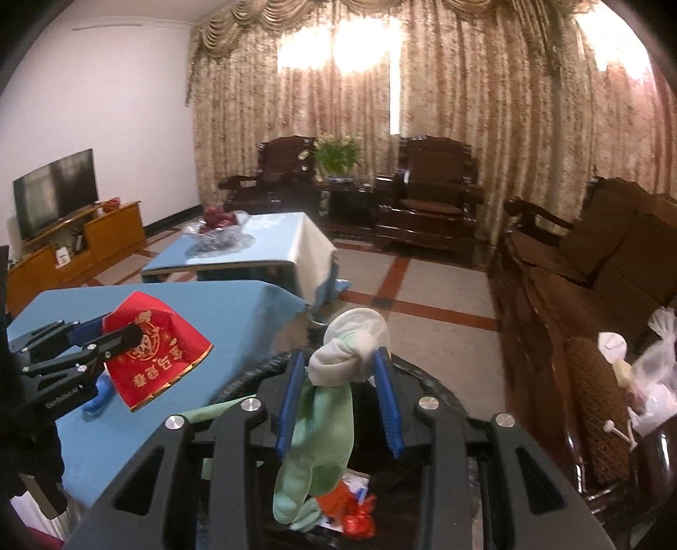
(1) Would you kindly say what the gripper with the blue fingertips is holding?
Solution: It is holding a pale green rubber glove with a whitish cuff.
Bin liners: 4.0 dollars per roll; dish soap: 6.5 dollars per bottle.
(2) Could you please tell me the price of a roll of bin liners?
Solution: 4.0 dollars per roll
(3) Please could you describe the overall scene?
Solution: This is a living room with dark carved wooden seating, patterned curtains and a tiled floor. Tables with light blue coverings stand in the middle, and a television sits on a wooden cabinet to the left. In the foreground, robotic grippers are at work above a bin with a black liner.
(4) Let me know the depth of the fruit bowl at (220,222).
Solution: 0.81 m
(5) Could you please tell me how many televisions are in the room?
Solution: There is one television.
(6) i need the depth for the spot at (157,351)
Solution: 0.16 m
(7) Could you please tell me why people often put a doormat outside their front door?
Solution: People use a doormat to wipe dirt and moisture off their shoes before going inside.
